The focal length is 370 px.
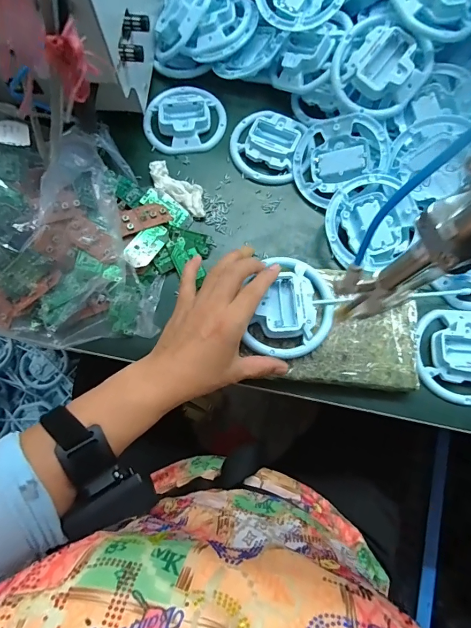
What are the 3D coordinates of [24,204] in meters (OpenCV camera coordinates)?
(-0.214, -0.111, 0.379)

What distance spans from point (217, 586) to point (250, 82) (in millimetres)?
537

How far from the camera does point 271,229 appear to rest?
1.461 ft

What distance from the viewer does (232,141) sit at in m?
0.471

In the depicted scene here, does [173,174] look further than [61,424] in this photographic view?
Yes

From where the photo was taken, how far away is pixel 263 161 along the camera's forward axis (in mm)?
458

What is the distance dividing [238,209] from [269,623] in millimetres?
386

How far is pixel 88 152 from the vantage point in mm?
408

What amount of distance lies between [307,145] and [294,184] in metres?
0.046

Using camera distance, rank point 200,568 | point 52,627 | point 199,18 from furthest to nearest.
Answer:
point 199,18, point 200,568, point 52,627

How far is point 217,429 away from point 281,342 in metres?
0.781

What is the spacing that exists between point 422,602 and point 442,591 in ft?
0.505

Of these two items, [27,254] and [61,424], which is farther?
[27,254]

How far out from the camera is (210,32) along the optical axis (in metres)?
0.454

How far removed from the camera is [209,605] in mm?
177

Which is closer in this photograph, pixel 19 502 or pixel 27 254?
pixel 19 502

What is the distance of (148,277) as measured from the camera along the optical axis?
1.380ft

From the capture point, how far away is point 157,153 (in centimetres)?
47.3

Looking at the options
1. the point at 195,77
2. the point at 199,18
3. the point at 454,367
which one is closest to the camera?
the point at 454,367

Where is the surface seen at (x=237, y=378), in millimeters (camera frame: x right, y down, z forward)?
(2, 58, 336)

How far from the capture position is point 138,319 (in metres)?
0.408

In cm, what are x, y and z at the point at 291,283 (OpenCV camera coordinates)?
(5.6, -3.0, 37.5)

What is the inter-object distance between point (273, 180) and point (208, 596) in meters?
0.413
